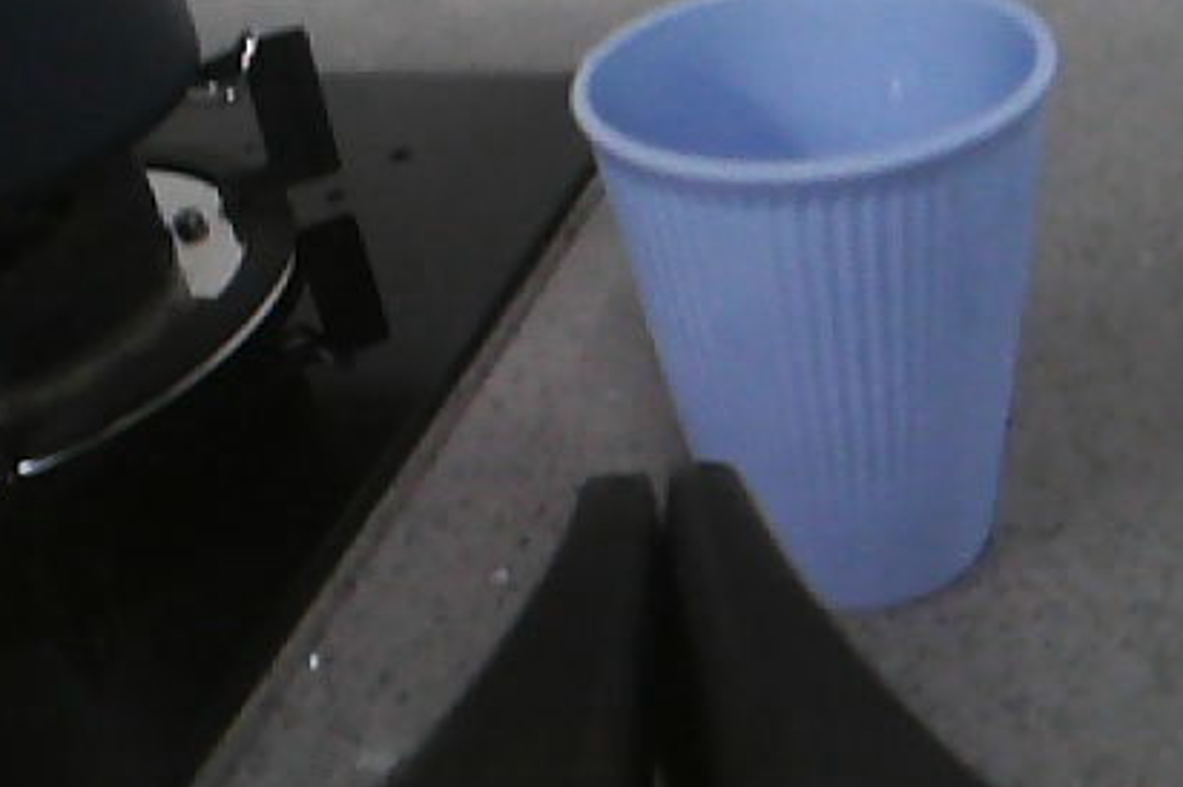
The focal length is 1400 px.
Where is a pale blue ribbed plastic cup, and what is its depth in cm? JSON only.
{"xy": [868, 259], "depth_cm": 21.4}
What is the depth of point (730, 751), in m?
0.07
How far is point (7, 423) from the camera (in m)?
0.34
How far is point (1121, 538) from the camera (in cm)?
27.8
